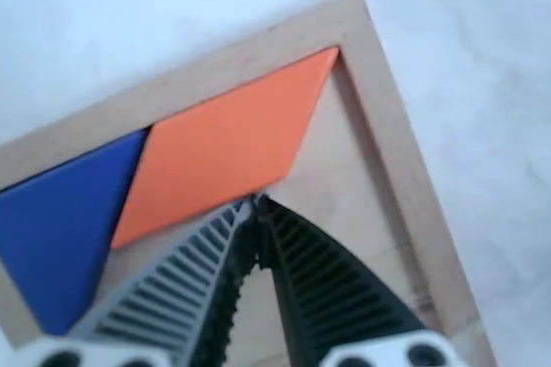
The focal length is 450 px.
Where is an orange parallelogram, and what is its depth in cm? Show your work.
Position in the image: (229, 144)
Endpoints: (205, 101), (245, 194)
Size in the image = √((245 − 205)² + (194 − 101)²) = 101 px
Physical size ≈ 2.9 cm
Distance = focal length × physical size / size in the image = 450 × 2.9 / 101 = 12.9 cm
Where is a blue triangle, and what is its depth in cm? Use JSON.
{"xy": [59, 222], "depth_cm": 12.8}
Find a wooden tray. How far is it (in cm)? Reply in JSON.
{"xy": [386, 123], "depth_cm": 12.6}
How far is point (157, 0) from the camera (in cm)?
11.8
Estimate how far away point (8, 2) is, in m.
0.118
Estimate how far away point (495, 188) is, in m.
0.133
